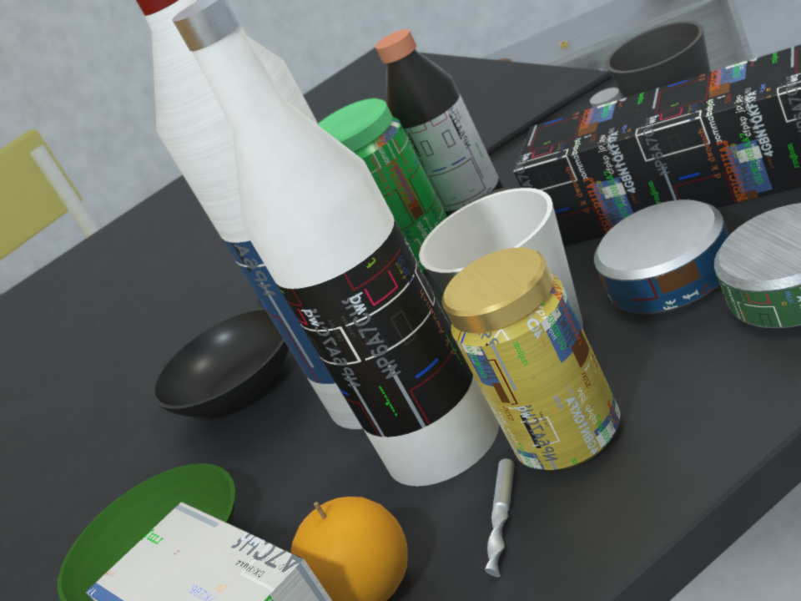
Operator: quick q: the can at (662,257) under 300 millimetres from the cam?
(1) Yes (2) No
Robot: (2) No
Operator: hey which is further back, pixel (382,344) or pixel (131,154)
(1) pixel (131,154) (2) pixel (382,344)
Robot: (1) pixel (131,154)
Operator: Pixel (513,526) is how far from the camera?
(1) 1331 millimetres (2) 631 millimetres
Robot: (2) 631 millimetres
